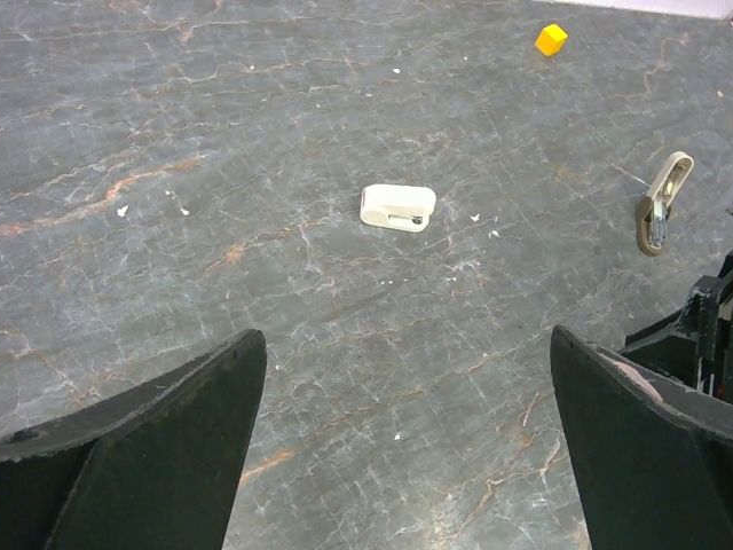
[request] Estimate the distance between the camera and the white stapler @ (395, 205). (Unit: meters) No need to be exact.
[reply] Approximately 0.44 m
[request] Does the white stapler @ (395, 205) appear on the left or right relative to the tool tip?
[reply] Left
